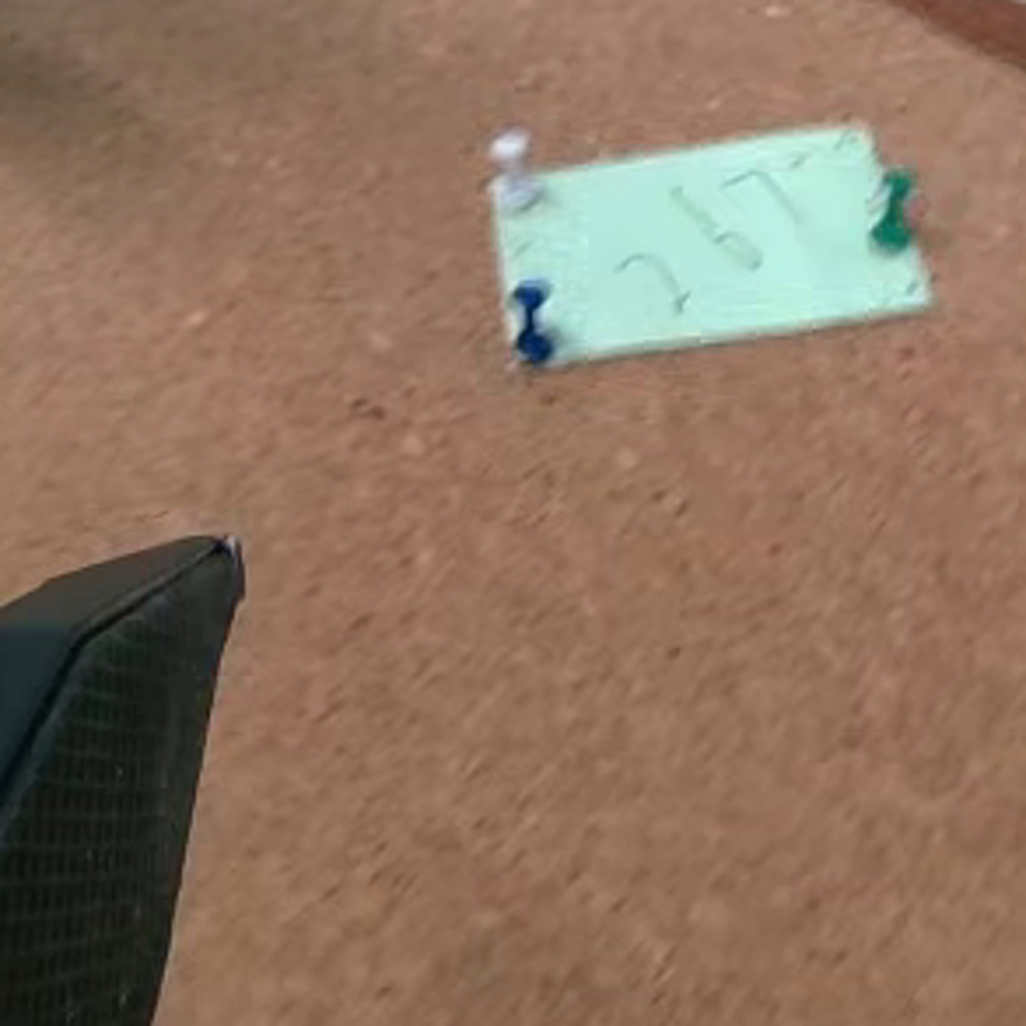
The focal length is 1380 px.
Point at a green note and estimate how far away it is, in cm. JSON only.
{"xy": [733, 239], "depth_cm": 25.3}
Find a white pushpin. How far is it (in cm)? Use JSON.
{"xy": [513, 187], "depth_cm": 26.4}
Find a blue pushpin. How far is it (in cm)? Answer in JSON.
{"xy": [530, 295], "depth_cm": 24.4}
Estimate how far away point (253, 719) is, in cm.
20.0
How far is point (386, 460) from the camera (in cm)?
22.8
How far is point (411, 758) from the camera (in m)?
0.194
